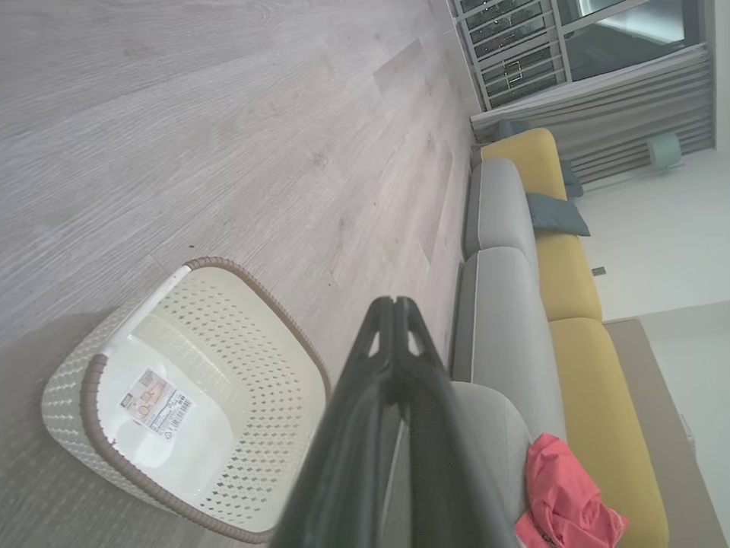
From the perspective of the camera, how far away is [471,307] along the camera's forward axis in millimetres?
1670

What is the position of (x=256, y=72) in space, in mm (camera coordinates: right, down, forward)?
(-241, -449, 832)

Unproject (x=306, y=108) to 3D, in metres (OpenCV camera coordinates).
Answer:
(-0.156, -0.438, 0.981)

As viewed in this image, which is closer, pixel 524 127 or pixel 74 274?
pixel 74 274

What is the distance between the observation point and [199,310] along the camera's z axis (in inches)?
20.05

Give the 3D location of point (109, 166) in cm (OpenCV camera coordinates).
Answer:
(-34.2, -14.5, 52.1)

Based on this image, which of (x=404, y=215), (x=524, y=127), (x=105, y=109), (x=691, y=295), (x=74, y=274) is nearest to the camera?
(x=74, y=274)

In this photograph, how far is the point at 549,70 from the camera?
375.0 cm

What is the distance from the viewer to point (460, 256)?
2102 mm

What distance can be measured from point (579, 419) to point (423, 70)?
2.250 metres

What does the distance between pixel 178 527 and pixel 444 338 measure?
1.188m

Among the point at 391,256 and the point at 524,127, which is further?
the point at 524,127

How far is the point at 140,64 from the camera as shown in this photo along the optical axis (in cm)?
58.7

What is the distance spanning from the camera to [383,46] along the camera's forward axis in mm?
1697

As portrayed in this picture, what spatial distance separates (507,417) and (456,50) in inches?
150.28

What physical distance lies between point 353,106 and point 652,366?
2318 mm

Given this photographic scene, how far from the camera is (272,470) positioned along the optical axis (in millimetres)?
517

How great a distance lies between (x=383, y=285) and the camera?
114.8cm

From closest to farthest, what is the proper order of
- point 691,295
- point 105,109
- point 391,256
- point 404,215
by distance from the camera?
point 105,109 < point 391,256 < point 404,215 < point 691,295

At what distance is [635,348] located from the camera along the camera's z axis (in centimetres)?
226.0

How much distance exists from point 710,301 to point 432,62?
2576mm

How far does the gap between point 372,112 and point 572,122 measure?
326.8cm

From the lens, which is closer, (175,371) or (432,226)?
(175,371)
